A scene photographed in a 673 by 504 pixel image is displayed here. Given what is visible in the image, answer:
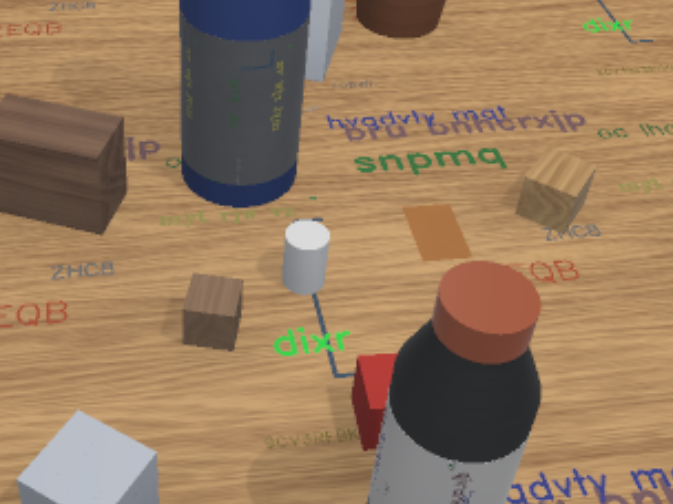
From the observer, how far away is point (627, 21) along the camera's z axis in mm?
684

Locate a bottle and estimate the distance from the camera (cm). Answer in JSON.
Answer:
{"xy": [454, 425], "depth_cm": 32.2}

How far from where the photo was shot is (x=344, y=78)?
61.0cm

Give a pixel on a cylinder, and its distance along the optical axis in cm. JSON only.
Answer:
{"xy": [304, 257], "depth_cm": 46.3}

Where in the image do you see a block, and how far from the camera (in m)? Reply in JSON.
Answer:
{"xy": [213, 312], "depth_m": 0.436}

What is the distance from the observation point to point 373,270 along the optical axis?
0.49 m

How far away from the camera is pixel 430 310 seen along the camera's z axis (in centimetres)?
48.0

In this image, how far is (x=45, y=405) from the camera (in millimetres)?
420

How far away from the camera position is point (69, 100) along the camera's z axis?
0.57 m

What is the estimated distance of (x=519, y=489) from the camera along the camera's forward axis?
16.36 inches

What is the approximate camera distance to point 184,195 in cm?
52.2
